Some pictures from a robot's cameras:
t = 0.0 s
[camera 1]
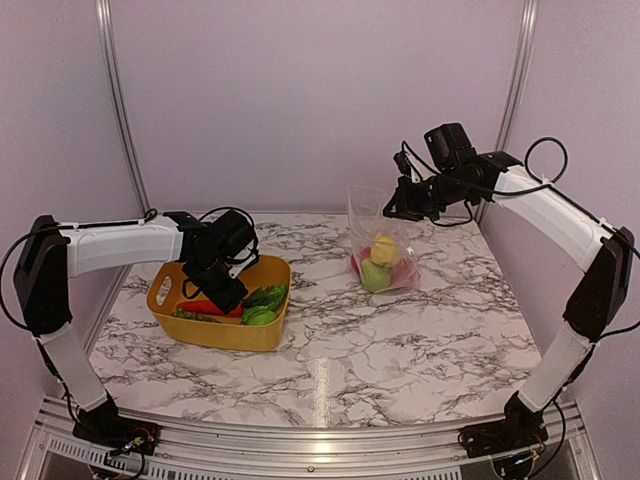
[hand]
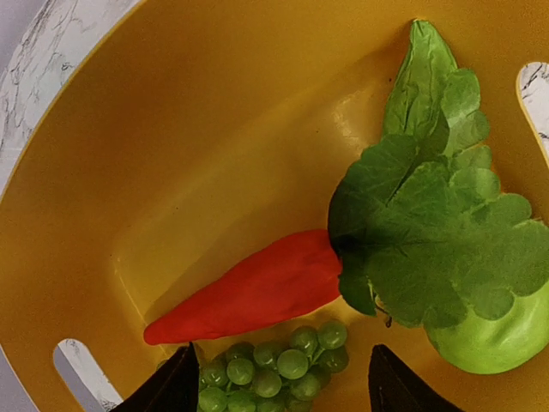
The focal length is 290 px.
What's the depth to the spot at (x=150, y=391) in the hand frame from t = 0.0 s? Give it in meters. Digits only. 0.063
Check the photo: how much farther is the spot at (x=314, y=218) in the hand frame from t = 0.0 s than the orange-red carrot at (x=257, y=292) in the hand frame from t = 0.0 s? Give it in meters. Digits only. 0.029
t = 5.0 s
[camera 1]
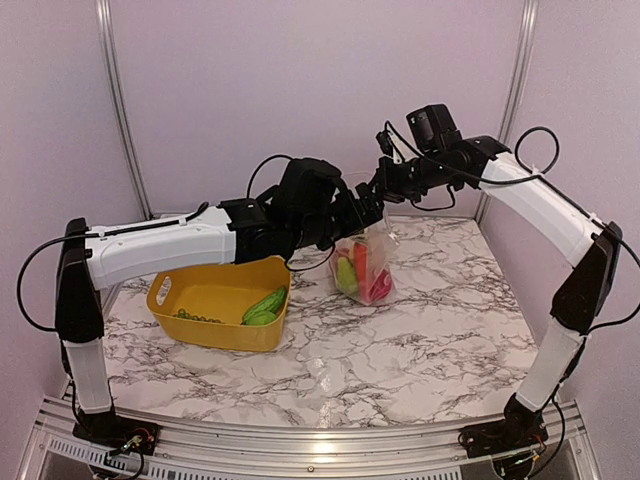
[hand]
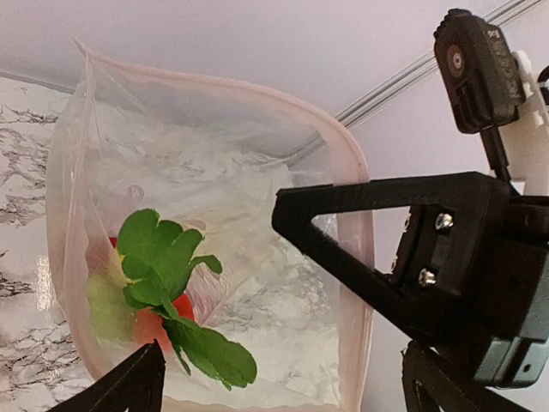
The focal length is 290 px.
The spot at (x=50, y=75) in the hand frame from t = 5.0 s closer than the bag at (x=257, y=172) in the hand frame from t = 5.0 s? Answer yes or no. Yes
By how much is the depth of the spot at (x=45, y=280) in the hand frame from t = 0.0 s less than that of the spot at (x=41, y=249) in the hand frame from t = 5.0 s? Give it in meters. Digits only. 0.117
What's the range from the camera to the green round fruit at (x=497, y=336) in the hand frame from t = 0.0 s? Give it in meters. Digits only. 0.082
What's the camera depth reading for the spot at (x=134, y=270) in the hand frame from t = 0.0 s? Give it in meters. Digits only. 0.207
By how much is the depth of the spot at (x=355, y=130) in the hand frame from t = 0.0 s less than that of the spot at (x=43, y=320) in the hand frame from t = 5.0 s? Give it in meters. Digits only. 0.073
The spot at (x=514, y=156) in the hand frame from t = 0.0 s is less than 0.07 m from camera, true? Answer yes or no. No
